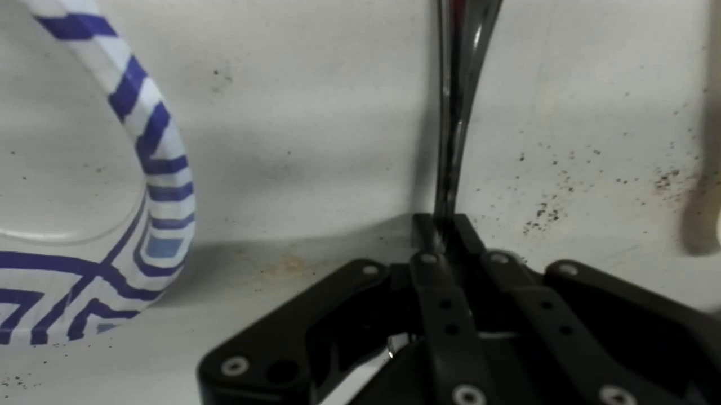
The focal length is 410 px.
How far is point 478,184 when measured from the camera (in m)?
0.162

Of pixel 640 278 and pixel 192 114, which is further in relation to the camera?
pixel 640 278

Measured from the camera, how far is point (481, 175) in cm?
16.0

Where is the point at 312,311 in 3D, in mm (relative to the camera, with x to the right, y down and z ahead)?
(-12, 26, 101)

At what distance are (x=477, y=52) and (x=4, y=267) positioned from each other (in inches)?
7.53

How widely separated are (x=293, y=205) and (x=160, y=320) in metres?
0.099

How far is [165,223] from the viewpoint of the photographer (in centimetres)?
12.3

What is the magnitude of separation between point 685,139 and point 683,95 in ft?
0.060

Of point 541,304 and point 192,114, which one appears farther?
point 192,114

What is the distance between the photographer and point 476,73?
135 mm

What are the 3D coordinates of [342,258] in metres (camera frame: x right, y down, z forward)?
(-0.009, 0.024, 0.182)

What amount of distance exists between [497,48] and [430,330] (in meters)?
0.094

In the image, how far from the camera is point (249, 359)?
86 millimetres

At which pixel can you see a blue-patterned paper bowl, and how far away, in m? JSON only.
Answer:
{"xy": [163, 185], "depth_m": 0.116}

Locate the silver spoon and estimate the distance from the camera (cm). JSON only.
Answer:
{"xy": [459, 84], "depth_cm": 13.6}

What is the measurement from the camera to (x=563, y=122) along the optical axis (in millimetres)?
148

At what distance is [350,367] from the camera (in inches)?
4.51

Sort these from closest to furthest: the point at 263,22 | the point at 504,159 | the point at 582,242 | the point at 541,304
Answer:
the point at 541,304
the point at 263,22
the point at 504,159
the point at 582,242

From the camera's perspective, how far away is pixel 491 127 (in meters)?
0.148
